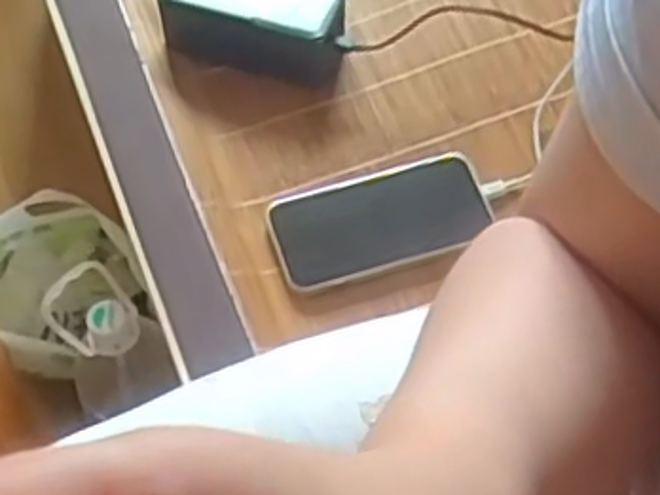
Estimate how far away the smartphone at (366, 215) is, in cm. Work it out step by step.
Opposite edges: (274, 252), (485, 195)
True span across the view ≈ 14.9 cm
Span in pixels = sqrt((485 - 274)^2 + (252 - 195)^2) = 219 px
Focal length ≈ 1070 px
Distance = focal length * true span / span in pixels = 1070 * 14.9 / 219 = 72.8 cm
